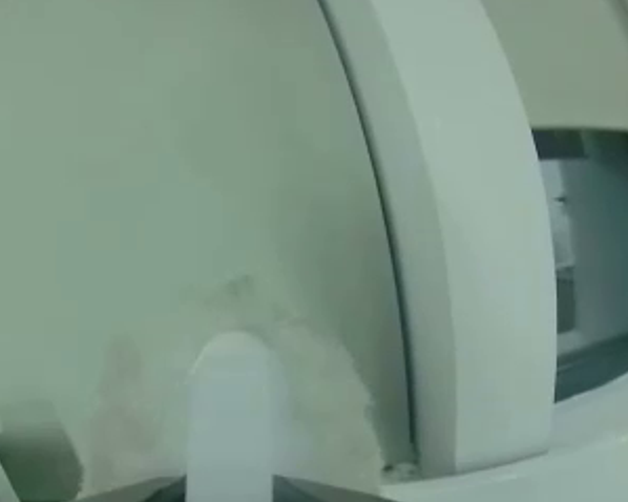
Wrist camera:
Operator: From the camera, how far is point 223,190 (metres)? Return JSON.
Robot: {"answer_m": 0.594}
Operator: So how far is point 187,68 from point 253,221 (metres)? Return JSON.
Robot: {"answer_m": 0.350}
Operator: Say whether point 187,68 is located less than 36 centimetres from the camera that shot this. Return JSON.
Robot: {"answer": false}
